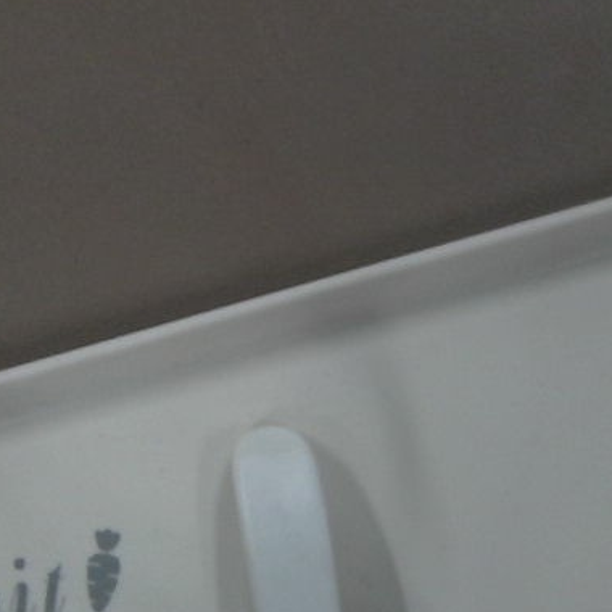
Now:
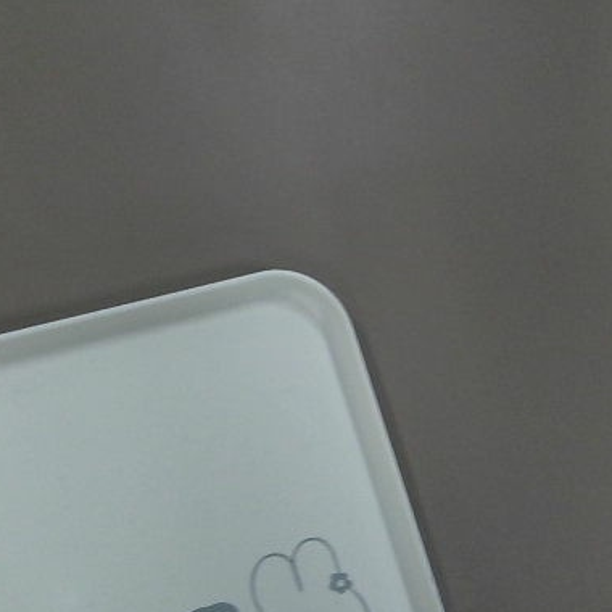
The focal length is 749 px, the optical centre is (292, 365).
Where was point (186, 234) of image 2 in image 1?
[603, 86]
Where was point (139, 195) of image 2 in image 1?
[506, 17]
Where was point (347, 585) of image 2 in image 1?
out of view
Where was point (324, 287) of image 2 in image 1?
out of view
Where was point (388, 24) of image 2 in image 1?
out of view
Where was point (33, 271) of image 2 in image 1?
[307, 178]
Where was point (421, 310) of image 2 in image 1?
out of view
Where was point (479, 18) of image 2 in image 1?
out of view
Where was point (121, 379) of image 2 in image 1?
[479, 385]
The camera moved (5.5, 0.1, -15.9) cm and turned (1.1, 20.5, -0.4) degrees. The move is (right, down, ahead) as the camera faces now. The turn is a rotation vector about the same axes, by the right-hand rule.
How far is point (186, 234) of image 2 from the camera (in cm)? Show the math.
Match in image 1: (603, 86)
Lens distortion: small
With the camera's turn undone = (603, 86) rotated by (-1.1, -20.5, 0.4) degrees = (319, 124)
Shift in x = 319 - 186 = 133 px
Pixels from centre = 319 - 292 = 27 px
Depth = (focal length * move right - pixels from centre * move ahead) / shift = (749 * 5.5 - 27 * (-15.9)) / 133 = (4119.5 - (-429.3)) / 133 = 4548.8 / 133 = 34.2 cm
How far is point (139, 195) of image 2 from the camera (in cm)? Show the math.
Match in image 1: (506, 17)
Lens distortion: small
With the camera's turn undone = (506, 17) rotated by (-1.1, -20.5, 0.4) degrees = (234, 47)
Shift in y = 47 - 195 = -148 px
Pixels from centre = 47 - 365 = -318 px
Depth = (focal length * move down - pixels from centre * move ahead) / shift = (749 * 0.1 - (-318) * (-15.9)) / (-148) = (74.9 - 5056.2) / (-148) = -4981.3 / (-148) = 33.7 cm
